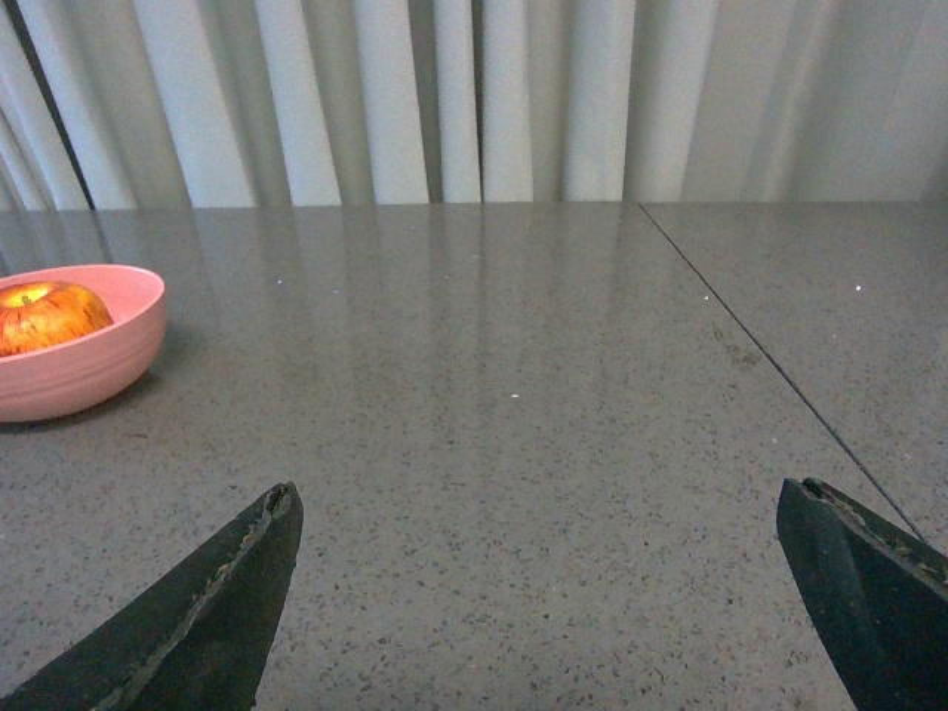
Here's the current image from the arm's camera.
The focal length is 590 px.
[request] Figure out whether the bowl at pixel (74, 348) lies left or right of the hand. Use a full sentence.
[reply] To grasp the bowl, the jaws have to slide left.
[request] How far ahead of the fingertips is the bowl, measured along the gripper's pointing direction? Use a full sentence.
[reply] To be level with the bowl, the gripper must still advance 180 millimeters.
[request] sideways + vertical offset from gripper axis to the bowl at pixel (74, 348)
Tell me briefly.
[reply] Go 208 millimeters left and 70 millimeters down.
